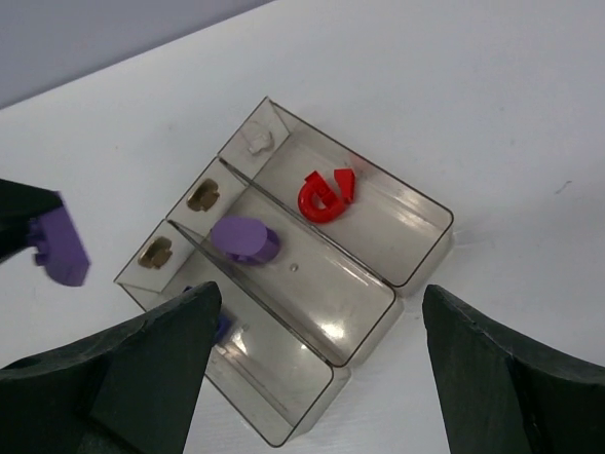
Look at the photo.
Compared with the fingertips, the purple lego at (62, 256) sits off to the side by 7.1 inches to the left.
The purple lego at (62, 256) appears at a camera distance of 10.6 inches.
